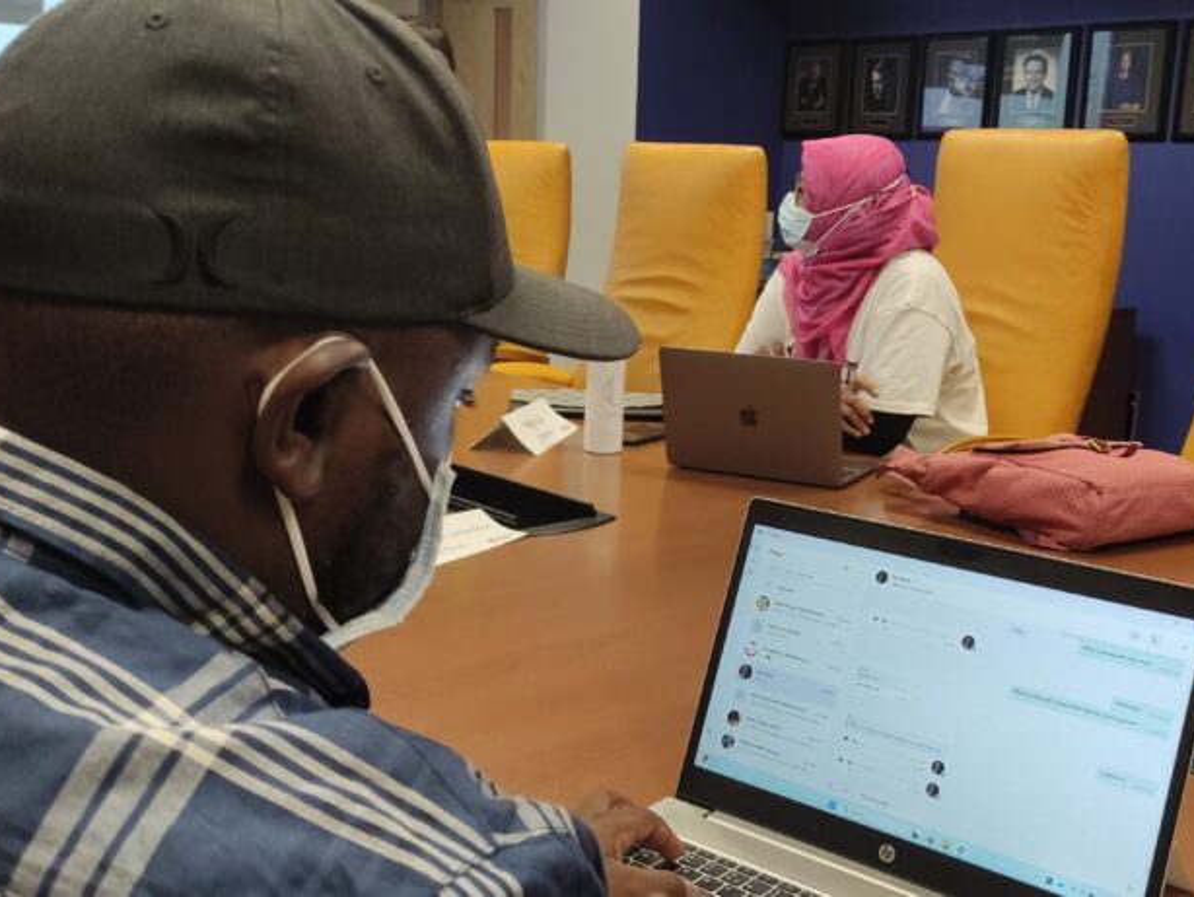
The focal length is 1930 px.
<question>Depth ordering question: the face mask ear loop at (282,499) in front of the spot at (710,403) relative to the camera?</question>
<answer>yes</answer>
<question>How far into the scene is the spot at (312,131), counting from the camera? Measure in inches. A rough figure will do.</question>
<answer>33</answer>
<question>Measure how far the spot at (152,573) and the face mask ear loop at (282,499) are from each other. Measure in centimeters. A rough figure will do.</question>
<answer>7</answer>
